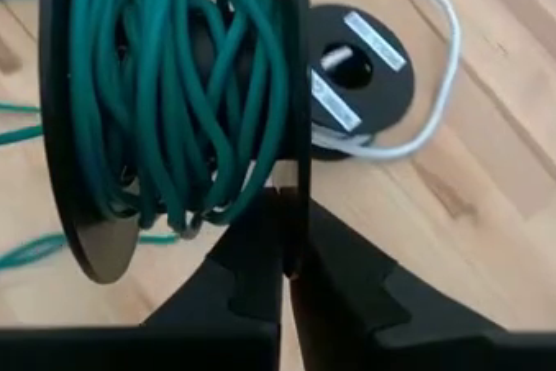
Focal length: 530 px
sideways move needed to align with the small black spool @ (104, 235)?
I'd say 3.6 centimetres to the left.

